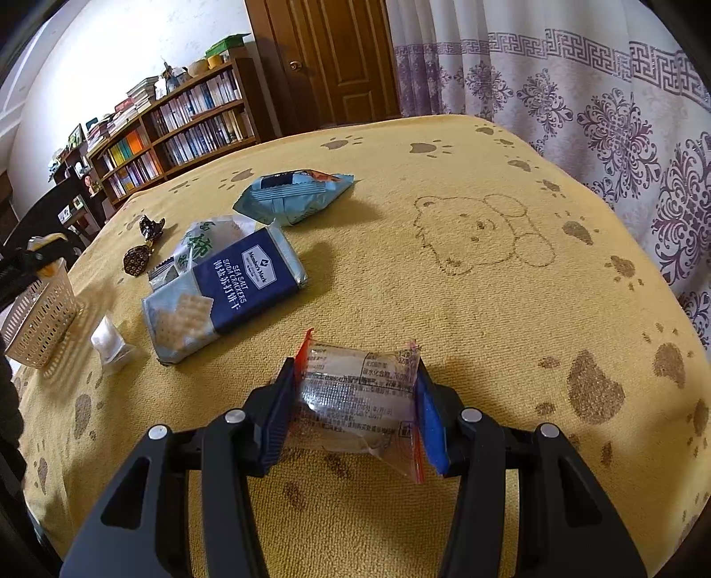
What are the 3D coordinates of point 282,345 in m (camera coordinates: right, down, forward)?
(-0.041, 0.030, 0.151)

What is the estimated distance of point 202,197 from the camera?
0.34 m

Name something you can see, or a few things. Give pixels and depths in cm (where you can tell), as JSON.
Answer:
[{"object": "blue pouch", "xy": [293, 194], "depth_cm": 19.9}, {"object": "clear wrapped snack", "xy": [360, 391]}, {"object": "cracker pack", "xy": [227, 289], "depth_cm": 16.1}, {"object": "table", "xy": [511, 276], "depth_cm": 15.3}, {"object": "curtain", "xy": [578, 89]}, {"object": "basket", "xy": [40, 325]}]

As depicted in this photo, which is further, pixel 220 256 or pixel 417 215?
pixel 417 215

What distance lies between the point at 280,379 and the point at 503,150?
14.66 inches

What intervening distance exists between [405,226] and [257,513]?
0.686 feet

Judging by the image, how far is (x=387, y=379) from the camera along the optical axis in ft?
0.33

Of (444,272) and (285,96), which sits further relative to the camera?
(285,96)

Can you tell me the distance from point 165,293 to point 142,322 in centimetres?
7.0

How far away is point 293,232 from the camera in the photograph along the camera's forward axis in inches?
8.86

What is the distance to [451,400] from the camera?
0.275ft

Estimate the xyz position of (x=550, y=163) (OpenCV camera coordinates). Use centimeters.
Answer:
(25.5, -16.7, 25.4)

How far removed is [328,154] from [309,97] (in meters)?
1.43

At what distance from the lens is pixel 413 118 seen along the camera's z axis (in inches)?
15.49

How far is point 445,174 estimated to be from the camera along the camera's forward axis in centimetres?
25.4

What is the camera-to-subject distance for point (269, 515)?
8.9 centimetres

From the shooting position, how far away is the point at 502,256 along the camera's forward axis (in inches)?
6.53

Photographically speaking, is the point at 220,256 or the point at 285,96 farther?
the point at 285,96
